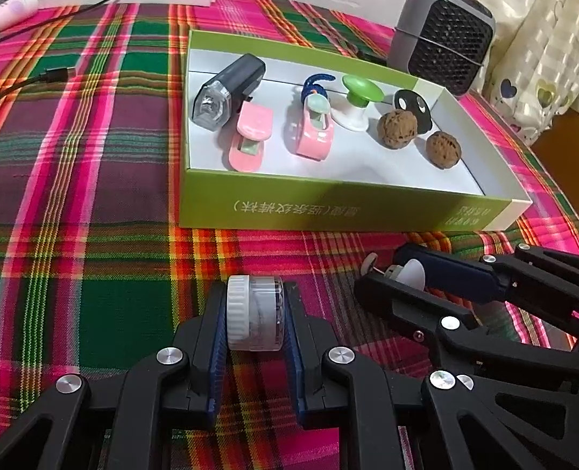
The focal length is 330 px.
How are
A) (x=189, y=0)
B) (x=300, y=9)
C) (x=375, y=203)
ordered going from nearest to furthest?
1. (x=375, y=203)
2. (x=189, y=0)
3. (x=300, y=9)

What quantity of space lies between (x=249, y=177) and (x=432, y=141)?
6.87 inches

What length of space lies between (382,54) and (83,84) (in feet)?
1.208

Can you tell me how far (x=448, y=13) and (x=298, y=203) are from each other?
28.2cm

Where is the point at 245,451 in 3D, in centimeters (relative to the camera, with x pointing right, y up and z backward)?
(-1.3, -7.5, -9.6)

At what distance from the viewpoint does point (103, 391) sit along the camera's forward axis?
6.5 cm

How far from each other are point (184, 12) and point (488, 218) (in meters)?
0.355

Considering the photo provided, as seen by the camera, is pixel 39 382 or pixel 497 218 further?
pixel 497 218

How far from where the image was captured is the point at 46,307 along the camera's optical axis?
0.326 ft

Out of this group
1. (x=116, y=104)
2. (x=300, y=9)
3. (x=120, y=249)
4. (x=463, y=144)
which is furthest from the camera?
(x=300, y=9)

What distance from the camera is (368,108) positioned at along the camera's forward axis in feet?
0.842

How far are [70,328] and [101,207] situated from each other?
0.189 ft

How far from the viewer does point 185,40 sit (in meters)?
0.247

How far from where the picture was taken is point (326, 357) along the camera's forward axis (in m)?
0.080

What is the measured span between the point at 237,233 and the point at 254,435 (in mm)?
86

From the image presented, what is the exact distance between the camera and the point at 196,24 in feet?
0.912

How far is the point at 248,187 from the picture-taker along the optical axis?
124 mm

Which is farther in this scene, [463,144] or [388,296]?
[463,144]

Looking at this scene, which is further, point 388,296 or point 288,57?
point 288,57

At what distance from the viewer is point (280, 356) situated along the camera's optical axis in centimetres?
12.1

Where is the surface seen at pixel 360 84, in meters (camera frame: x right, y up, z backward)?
(0.052, 0.104, -0.212)

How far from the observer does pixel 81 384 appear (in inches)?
2.41

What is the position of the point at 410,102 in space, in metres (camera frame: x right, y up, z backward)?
(0.104, 0.107, -0.248)
